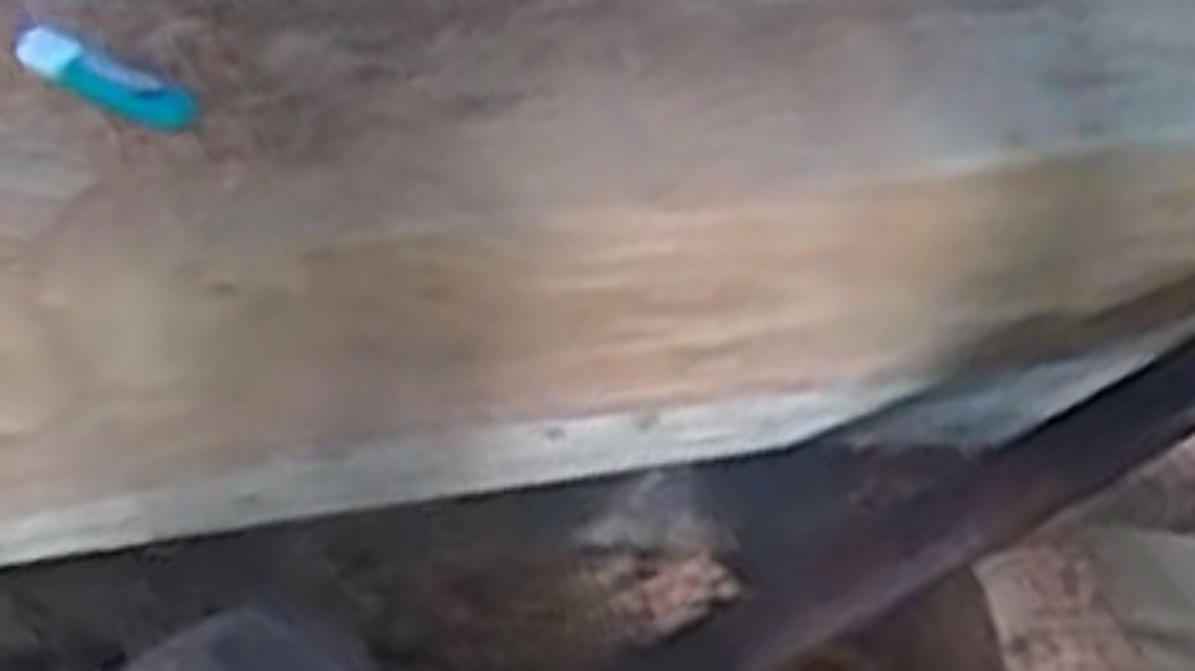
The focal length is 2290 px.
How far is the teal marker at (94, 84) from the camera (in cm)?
113.7
